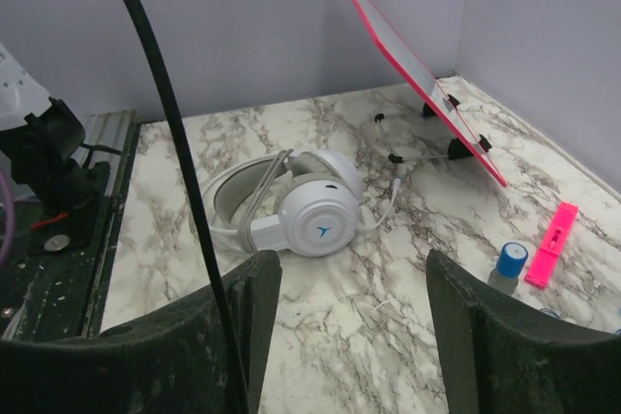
Q1. If you tore the picture into two strips with a vertical tear separating the white-grey headphones from the blue cap at (514,252), which strip would the blue cap at (514,252) be on, the right or left strip?
A1. right

Q2. If a robot used the blue cap at (514,252)'s position as its estimate of where the white-grey headphones is, which way would that estimate be off in the image, left or right?
A2. right

